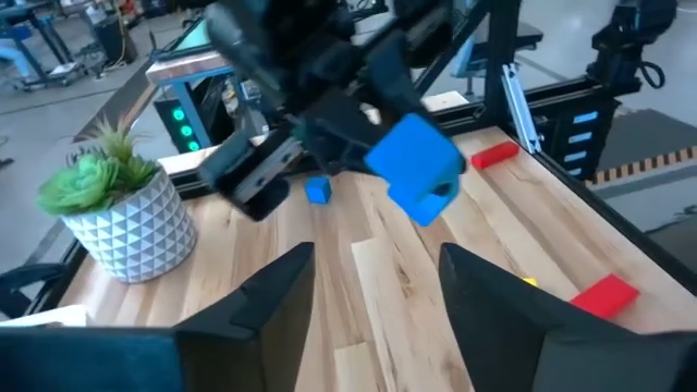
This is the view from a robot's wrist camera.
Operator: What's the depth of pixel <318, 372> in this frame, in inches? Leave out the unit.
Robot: 13.8
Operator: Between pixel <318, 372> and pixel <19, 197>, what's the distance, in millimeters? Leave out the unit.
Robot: 3443
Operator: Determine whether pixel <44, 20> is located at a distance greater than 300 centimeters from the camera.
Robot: yes
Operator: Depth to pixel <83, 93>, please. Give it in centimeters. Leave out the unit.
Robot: 444.3
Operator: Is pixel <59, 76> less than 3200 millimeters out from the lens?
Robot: no
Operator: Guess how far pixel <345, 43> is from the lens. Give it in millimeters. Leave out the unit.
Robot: 195
